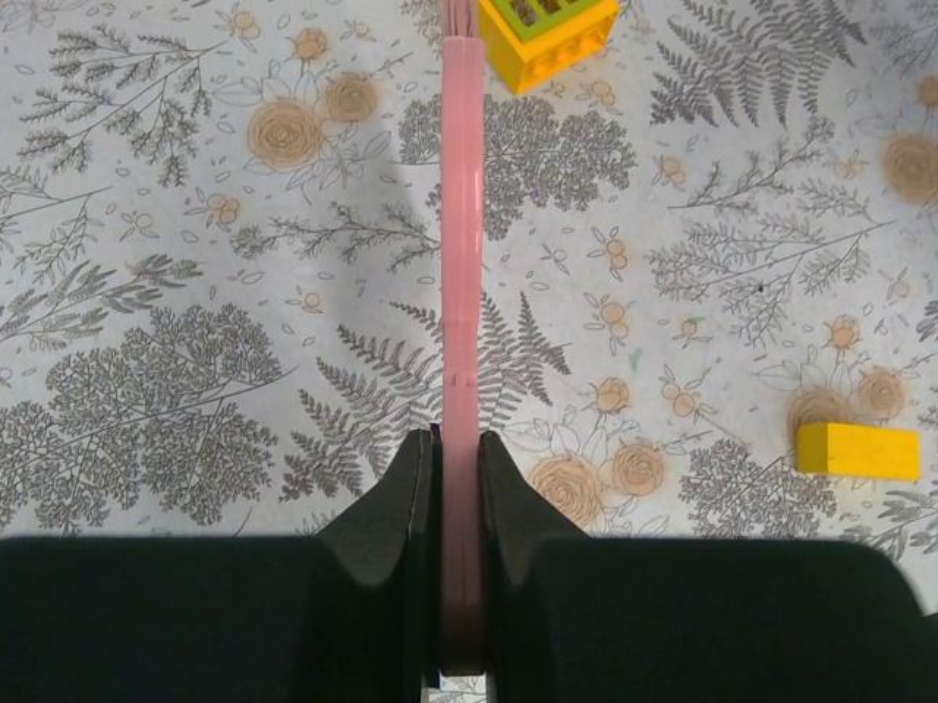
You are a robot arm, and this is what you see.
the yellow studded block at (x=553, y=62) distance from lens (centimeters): 34.7
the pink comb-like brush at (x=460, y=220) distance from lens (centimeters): 14.2
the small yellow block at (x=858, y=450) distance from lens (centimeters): 31.1
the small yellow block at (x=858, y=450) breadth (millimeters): 25
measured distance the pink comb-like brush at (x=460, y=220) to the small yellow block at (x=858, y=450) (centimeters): 26.9
